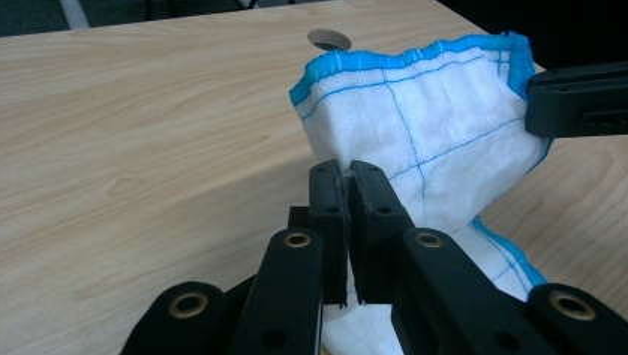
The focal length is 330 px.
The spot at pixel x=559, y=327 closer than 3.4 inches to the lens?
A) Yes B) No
A

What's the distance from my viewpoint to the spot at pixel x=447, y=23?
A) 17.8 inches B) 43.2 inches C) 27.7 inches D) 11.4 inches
A

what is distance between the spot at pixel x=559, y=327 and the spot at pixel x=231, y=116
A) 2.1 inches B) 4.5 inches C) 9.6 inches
C

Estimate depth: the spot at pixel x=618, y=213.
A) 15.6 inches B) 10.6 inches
B

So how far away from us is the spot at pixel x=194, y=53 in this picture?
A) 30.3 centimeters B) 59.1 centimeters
A

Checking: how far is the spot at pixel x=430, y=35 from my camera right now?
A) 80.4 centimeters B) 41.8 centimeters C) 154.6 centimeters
B

